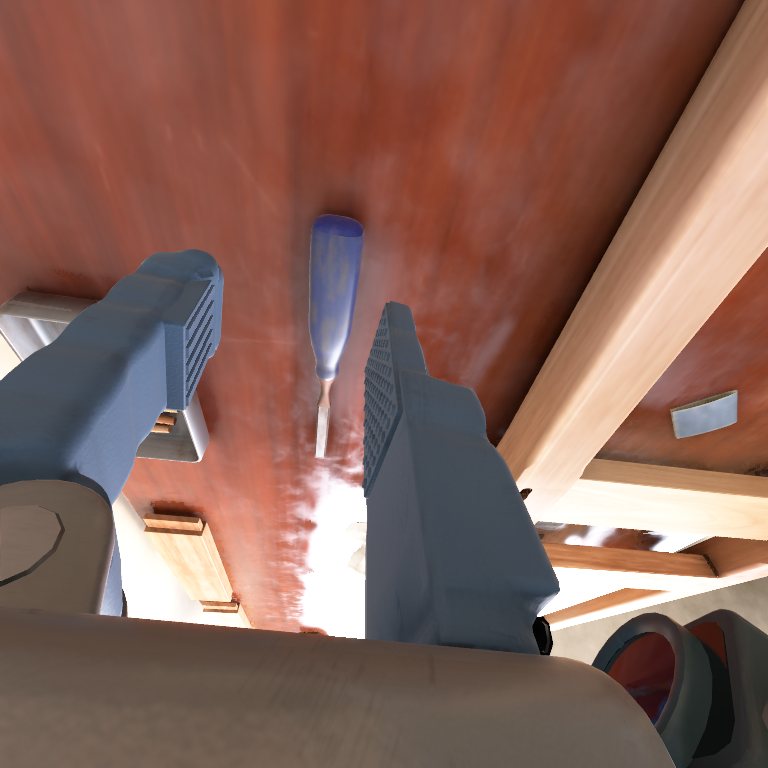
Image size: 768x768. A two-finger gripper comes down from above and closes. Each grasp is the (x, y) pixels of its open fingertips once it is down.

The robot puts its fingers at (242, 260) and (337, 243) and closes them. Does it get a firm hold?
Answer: No

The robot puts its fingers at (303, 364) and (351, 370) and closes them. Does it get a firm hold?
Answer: Yes

